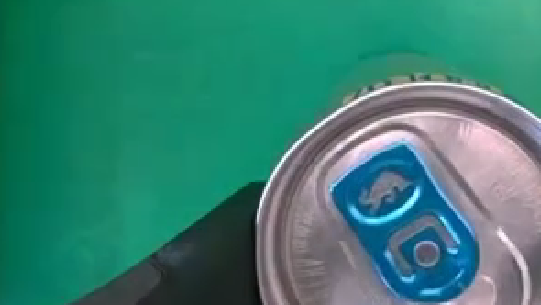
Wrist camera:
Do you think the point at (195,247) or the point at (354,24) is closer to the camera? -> It's the point at (195,247).
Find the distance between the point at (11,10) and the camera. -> The depth is 11.4 inches.
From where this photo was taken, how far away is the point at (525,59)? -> The depth is 9.1 inches.
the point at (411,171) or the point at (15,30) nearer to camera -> The point at (411,171) is the nearer one.
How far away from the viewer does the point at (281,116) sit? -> Depth: 10.4 inches.
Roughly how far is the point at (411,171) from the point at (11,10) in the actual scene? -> Approximately 10.1 inches.
